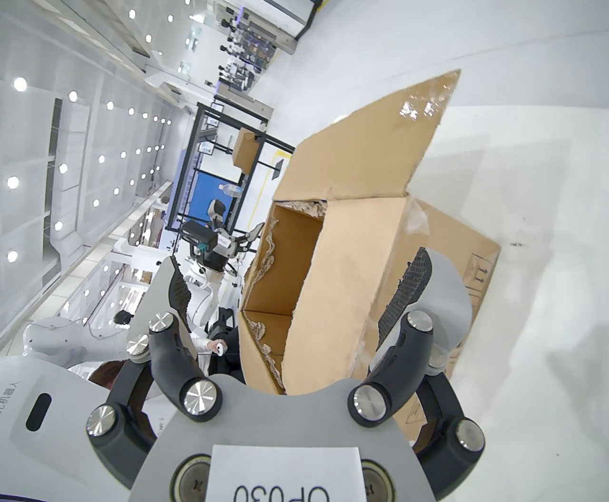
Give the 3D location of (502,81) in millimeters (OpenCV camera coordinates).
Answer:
(852, -656, 788)

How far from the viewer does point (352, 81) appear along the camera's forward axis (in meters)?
1.91

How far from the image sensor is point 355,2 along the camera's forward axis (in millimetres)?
2140

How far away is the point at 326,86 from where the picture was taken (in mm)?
2373

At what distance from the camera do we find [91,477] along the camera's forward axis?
347 millimetres

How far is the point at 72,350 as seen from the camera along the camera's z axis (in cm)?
56.8

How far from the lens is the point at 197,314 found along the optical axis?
521mm

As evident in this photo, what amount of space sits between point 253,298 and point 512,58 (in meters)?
1.31

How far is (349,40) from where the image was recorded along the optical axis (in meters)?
2.11

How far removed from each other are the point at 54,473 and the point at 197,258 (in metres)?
0.43

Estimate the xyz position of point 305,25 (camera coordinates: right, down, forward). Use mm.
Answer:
(298, -3627, 3511)

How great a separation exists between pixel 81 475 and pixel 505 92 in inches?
63.04

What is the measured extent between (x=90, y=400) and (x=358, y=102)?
2.17 meters

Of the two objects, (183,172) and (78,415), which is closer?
(78,415)

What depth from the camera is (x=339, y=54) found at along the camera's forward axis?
223.5cm

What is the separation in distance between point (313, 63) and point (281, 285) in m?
3.51

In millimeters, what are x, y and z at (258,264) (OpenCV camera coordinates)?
(-66, 39, 488)

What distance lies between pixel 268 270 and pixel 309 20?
479.0cm

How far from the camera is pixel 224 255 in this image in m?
0.54
